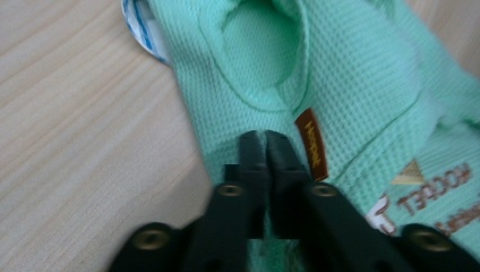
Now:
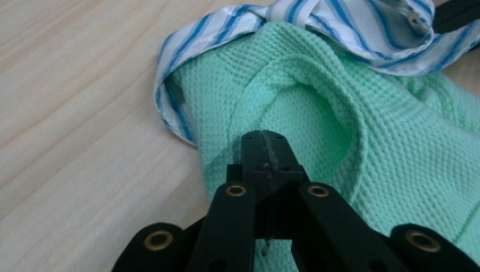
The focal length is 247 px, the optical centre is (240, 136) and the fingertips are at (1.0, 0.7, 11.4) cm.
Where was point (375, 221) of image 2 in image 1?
[288, 130]
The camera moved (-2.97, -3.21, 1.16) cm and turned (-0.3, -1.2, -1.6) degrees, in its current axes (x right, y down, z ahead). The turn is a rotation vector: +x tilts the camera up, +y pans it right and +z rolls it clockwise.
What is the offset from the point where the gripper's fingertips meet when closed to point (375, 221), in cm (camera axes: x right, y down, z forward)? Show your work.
In image 1: (288, 130)
Lens distortion: small
Corrected for the turn = (288, 130) rotated by (0.3, 1.2, 1.6) degrees = (294, 130)
Disparity in y = 130 - 221 = -91 px
Pixels from centre = 130 - 136 = -6 px
Depth = (focal length × move down - pixels from centre × move ahead) / disparity = (247 × (-3.21) - (-6) × 1.16) / (-91) = (-792.87 - (-6.96)) / (-91) = -785.91 / (-91) = 8.6 cm
Right of the camera = (x - centre x) × depth / focal length = (375 - 240) × 8.6 / 247 = 4.7 cm
Down from the camera = (y - centre y) × depth / focal length = (221 - 136) × 8.6 / 247 = 3.0 cm
From the fingertips = (right, down, depth) - fingertips = (4.7, 3.0, 8.6) - (1.0, 0.7, 11.4) = (3.7, 2.3, -2.8) cm
Between the fingers? maybe
